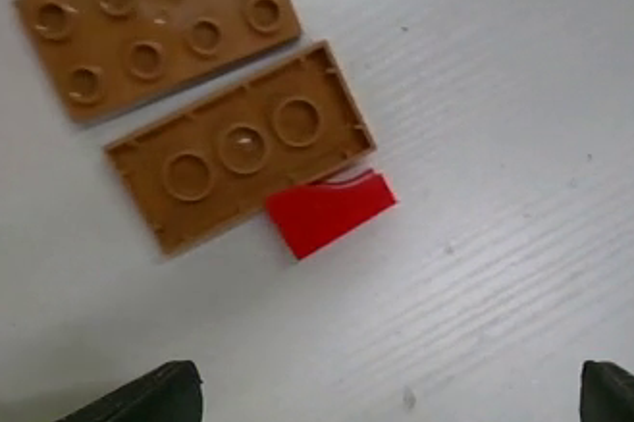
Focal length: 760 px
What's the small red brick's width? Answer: Approximately 0.016 metres.
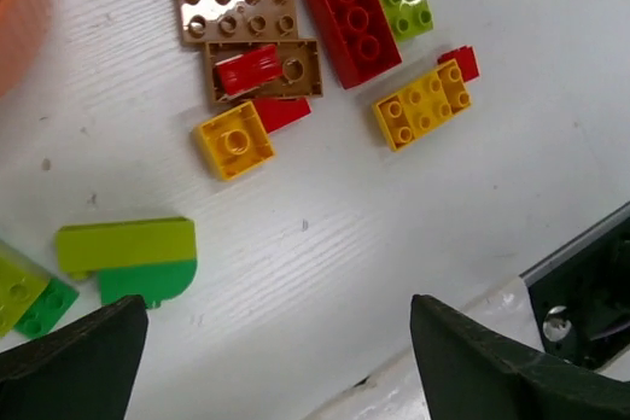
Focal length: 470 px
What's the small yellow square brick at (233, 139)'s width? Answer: Approximately 0.035 metres.
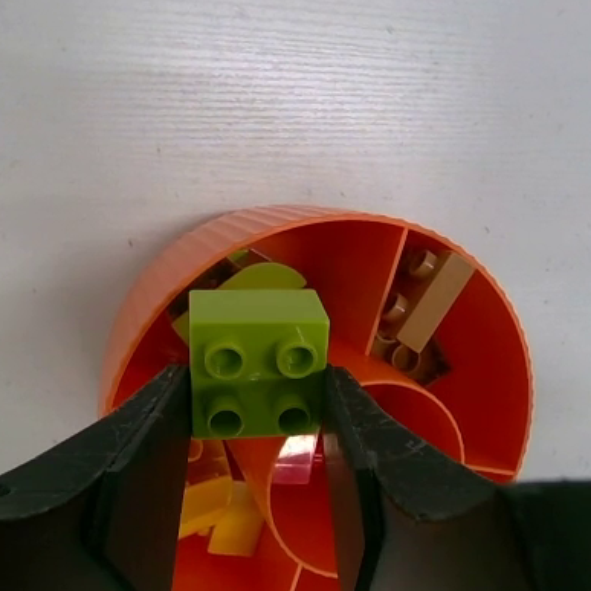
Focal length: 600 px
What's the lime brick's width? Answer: Approximately 0.031 metres.
